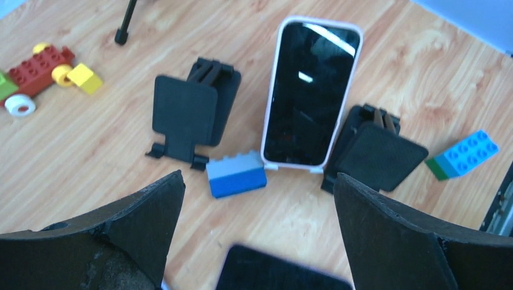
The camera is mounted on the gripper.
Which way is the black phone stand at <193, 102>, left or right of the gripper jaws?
left

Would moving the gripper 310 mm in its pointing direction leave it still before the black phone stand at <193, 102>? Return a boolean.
false

